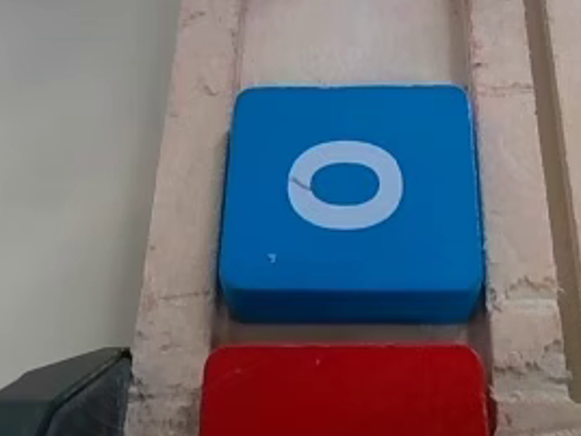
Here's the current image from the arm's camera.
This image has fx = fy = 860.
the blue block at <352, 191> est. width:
3 cm
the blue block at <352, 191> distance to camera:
11 cm
